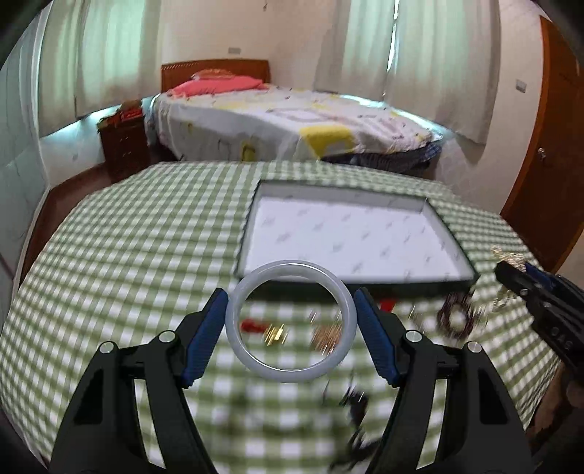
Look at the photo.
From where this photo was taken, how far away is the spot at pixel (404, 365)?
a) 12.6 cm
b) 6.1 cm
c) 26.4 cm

b)

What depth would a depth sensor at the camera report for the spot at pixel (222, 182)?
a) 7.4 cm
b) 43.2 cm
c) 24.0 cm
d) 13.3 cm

b)

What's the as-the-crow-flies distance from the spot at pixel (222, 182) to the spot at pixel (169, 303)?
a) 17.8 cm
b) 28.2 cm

b)

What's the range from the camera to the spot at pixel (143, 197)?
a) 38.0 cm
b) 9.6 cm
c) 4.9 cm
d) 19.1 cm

a)

